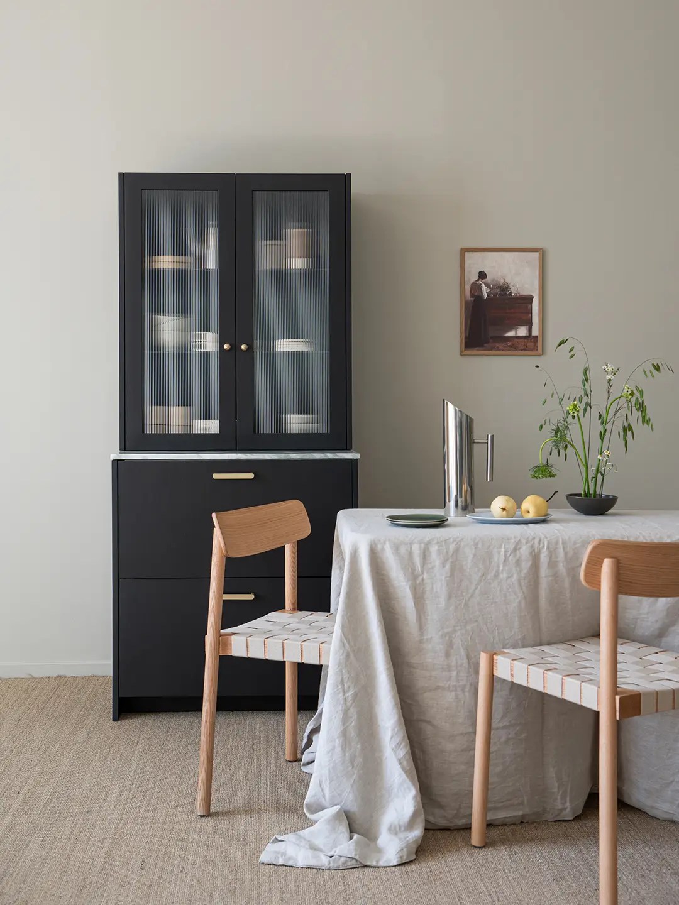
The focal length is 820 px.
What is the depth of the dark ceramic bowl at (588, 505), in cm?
228.1
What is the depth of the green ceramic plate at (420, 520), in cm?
209.4
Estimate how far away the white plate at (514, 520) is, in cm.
215.2
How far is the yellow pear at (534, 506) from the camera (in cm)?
216.0
